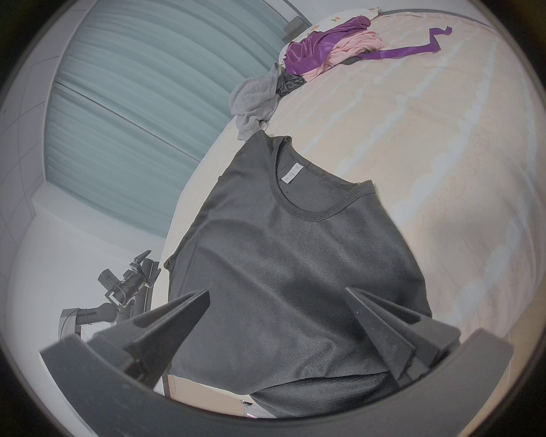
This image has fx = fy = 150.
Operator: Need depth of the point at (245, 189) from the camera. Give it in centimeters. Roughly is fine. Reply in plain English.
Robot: That's 26 cm.
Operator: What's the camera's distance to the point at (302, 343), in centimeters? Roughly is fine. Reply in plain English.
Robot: 9 cm, roughly.
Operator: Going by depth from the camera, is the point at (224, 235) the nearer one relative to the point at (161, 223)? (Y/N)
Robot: Y
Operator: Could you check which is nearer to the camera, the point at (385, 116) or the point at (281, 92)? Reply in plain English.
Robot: The point at (385, 116) is closest.
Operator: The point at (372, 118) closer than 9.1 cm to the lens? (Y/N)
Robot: N
